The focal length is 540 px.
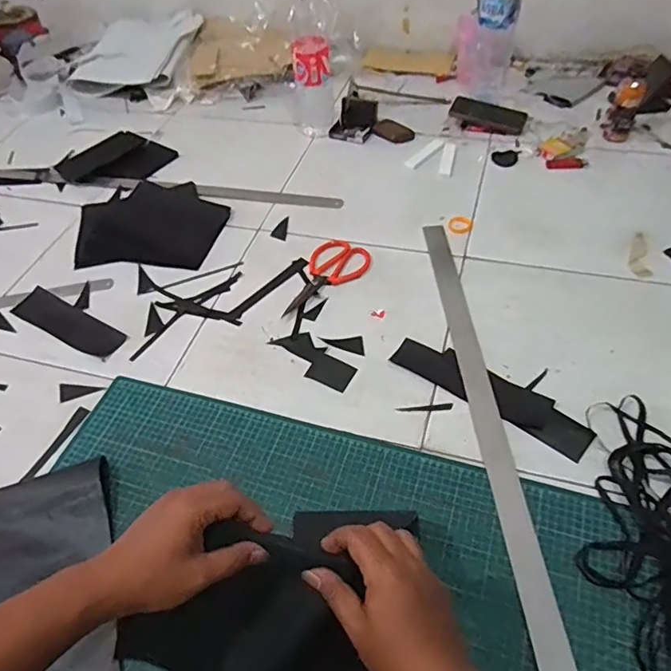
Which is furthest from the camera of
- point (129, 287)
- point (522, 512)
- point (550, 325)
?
point (129, 287)

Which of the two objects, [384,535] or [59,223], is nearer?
[384,535]

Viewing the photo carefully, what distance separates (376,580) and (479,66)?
1311 millimetres

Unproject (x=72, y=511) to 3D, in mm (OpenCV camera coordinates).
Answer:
(-340, 228, 679)

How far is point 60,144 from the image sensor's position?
135.8 centimetres

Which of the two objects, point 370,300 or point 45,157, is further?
point 45,157

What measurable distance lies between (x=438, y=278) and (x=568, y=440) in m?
0.356

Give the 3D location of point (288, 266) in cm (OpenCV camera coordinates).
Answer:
(-8.7, -12.4, 99.0)

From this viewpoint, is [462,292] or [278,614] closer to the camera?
[278,614]

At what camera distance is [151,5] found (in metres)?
1.659

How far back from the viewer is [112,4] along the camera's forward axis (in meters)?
1.683

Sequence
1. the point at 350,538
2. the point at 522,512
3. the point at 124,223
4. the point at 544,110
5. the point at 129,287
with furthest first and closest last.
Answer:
the point at 544,110 > the point at 124,223 > the point at 129,287 > the point at 522,512 > the point at 350,538

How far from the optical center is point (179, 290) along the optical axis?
3.206ft

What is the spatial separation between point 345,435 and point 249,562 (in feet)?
1.110

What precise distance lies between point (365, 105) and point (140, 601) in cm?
120.2

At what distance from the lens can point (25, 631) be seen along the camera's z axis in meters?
0.326

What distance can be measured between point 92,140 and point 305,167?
22.35 inches

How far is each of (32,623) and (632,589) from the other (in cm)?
58.6

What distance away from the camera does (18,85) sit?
158.0cm

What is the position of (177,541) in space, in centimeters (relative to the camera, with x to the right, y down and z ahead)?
(-11.5, 15.1, 38.5)

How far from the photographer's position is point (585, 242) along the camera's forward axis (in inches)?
38.07

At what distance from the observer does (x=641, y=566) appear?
600 millimetres

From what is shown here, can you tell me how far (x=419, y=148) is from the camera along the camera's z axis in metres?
1.216
